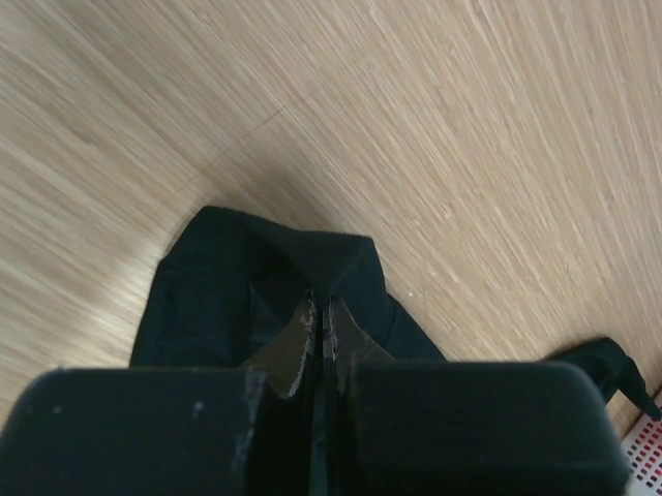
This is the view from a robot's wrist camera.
Query: How far into the scene is the point at (21, 270), counting from the camera?
Result: 21.4 centimeters
Query: Measure how far the point at (158, 54) and the point at (21, 270) are from each other.
Result: 13.6 centimeters
Query: Compare the depth of the point at (158, 54) and the point at (642, 209). Which is farther?
Result: the point at (642, 209)
Query: Does the point at (78, 204) appear closer to the camera than the point at (379, 266) in this picture? Reply YES or NO.
Result: YES
Query: How far off is the point at (387, 73) from whoever took this picture?
Result: 27.0 centimeters
Query: How far is the point at (81, 83) from where the picture was taken?
Result: 20.0 centimeters
Query: Could you work out the distance between the point at (379, 266) and the point at (387, 73)?
Result: 13.8 centimeters
Query: Could you tell me how far apart the point at (642, 209) and the point at (78, 204) really are?
Result: 54.4 centimeters
